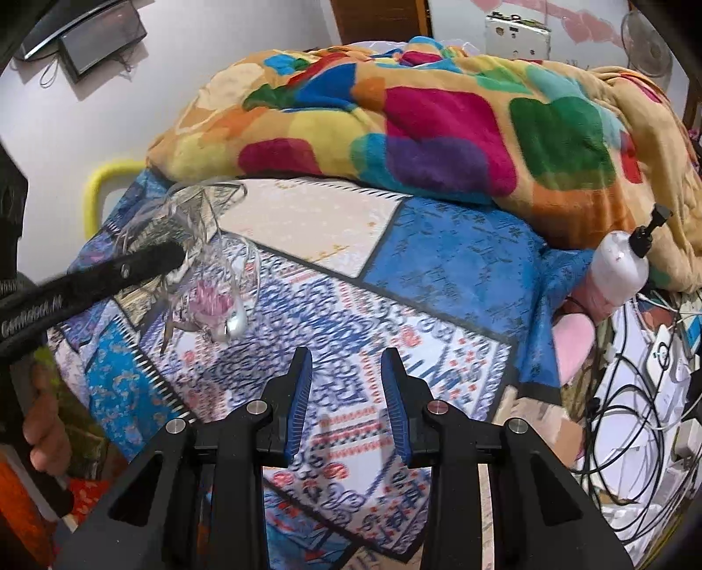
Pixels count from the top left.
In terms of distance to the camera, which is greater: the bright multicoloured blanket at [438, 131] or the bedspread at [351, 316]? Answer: bright multicoloured blanket
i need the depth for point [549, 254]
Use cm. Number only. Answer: 23.8
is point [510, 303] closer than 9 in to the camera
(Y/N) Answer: Y
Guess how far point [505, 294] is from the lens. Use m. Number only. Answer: 0.184
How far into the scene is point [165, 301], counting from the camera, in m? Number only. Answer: 0.266
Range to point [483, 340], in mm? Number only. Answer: 173
